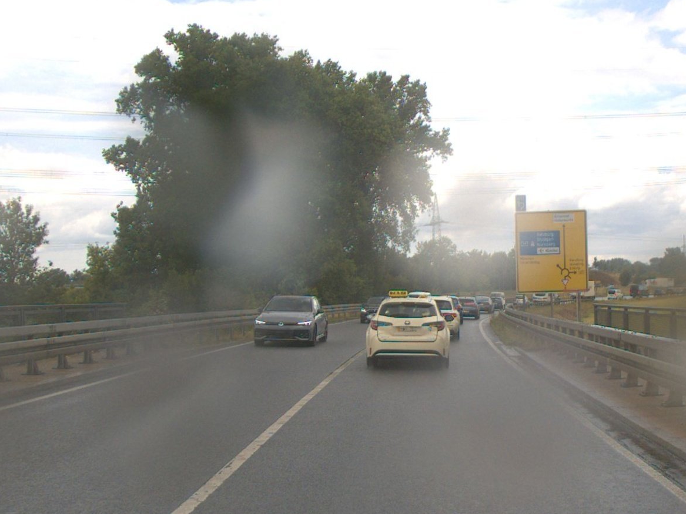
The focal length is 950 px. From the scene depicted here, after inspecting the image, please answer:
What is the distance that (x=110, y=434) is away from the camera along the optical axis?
10.6 m

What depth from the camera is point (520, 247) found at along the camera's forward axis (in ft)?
177

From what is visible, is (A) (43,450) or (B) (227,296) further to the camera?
(B) (227,296)

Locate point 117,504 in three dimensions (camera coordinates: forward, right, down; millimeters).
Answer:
(7067, -1647, 1730)

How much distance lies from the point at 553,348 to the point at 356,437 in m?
15.9

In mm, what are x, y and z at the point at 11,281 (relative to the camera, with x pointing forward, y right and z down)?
(61944, -20860, 1474)

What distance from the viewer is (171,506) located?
688 cm

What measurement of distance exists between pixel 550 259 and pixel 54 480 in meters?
47.9

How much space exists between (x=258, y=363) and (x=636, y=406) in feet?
34.6

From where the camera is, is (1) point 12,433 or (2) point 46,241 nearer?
(1) point 12,433

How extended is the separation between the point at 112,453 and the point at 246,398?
4.92 metres

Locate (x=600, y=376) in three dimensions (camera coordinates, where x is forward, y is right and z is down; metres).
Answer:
(16.70, 4.62, 2.04)

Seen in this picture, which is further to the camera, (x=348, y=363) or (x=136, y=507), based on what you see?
(x=348, y=363)

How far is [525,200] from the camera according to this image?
5398cm

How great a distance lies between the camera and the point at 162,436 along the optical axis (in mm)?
10378

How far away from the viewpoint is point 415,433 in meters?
10.6

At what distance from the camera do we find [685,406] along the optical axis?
39.1ft

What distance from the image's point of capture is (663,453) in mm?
9292

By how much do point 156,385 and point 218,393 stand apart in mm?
1635

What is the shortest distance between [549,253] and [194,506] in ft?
159

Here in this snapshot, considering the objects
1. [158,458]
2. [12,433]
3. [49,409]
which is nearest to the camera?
[158,458]

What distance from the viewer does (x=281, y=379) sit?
1735cm

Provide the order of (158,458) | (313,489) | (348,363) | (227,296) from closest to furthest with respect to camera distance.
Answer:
(313,489), (158,458), (348,363), (227,296)
